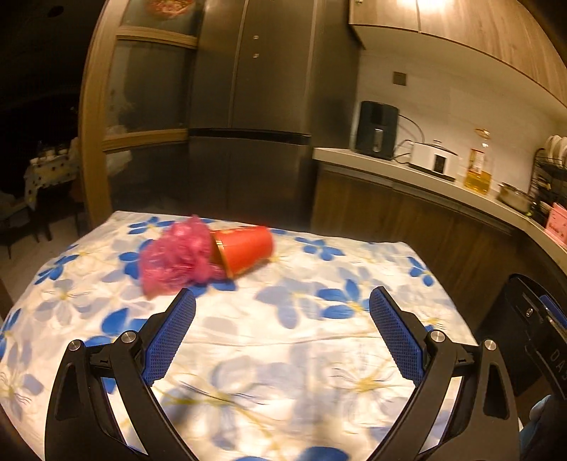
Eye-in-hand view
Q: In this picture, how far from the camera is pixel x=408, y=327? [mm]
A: 73mm
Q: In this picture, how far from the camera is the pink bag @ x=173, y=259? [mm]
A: 250mm
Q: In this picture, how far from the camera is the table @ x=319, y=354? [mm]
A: 201mm
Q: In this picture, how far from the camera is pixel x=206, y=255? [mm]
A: 273mm
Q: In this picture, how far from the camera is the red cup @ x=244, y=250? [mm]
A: 296mm
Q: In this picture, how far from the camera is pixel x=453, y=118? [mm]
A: 877mm
